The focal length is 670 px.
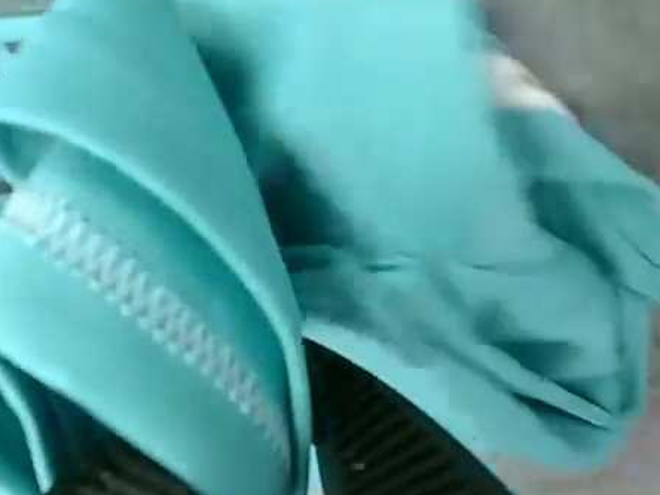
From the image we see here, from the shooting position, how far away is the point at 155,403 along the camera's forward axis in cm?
8.9

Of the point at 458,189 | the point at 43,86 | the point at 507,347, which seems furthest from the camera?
the point at 507,347

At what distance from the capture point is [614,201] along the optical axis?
0.421 ft

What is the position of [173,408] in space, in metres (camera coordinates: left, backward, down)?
(0.021, -0.090, 0.021)

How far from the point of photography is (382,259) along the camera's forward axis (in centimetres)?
12.3

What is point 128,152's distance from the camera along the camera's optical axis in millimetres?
88

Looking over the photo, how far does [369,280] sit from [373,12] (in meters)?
0.047

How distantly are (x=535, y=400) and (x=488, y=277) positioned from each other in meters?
0.036

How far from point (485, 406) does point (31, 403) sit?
0.085m

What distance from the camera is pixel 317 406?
0.109m

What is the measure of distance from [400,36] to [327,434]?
0.061 meters

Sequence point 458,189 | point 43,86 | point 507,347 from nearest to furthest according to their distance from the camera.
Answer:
point 43,86, point 458,189, point 507,347

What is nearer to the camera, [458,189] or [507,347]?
[458,189]

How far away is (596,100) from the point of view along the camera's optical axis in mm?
131

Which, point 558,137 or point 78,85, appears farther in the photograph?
point 558,137

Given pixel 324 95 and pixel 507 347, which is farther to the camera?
pixel 507 347

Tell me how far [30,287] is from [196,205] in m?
0.024

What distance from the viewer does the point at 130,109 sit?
0.091 meters

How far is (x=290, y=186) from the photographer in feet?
0.382

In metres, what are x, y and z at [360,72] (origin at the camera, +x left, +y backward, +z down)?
(-0.005, -0.106, -0.027)

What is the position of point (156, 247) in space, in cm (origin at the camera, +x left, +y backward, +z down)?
(2.4, -9.2, 0.0)

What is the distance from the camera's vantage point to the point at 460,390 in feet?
0.439
